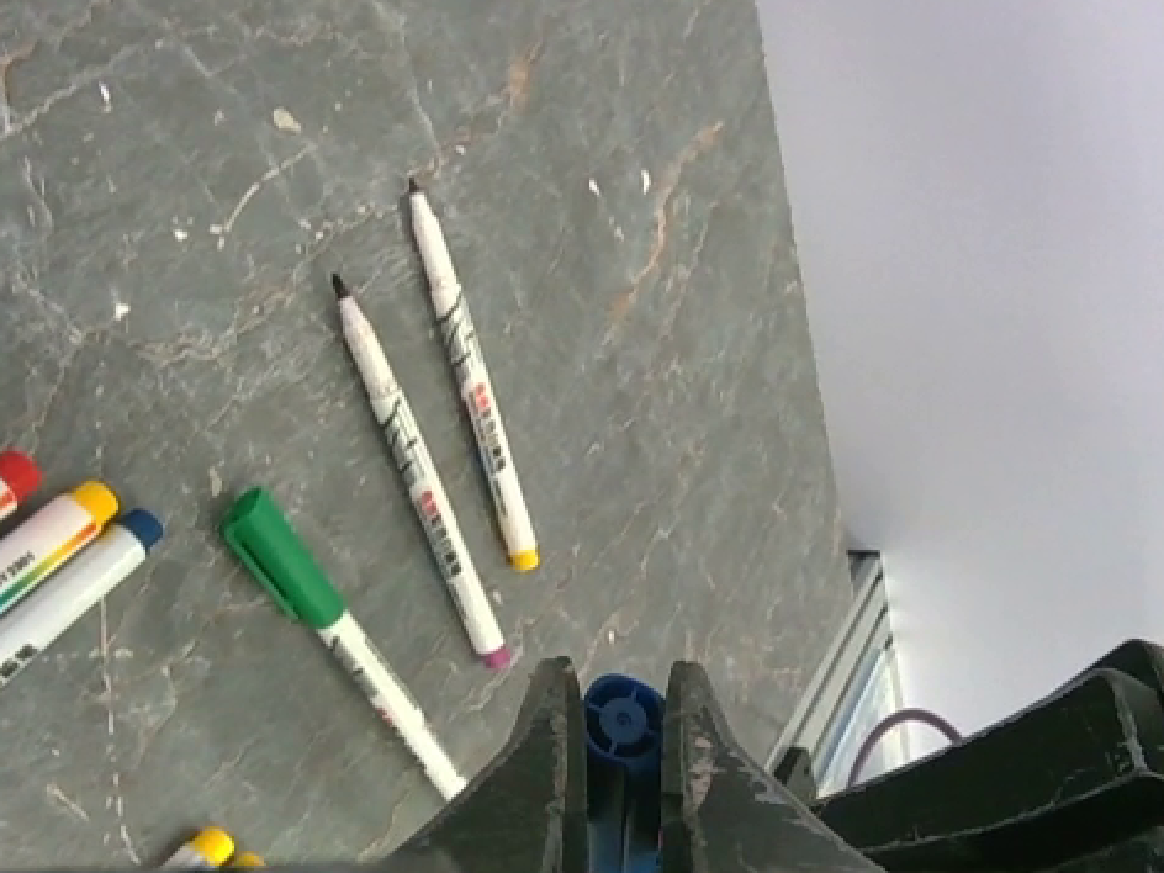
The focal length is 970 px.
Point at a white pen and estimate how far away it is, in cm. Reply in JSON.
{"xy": [390, 408], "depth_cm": 28.3}
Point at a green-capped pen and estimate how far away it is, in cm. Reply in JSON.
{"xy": [260, 536], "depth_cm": 24.0}
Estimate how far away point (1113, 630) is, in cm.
69.0
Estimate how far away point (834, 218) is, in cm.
63.0
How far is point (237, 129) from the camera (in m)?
0.246
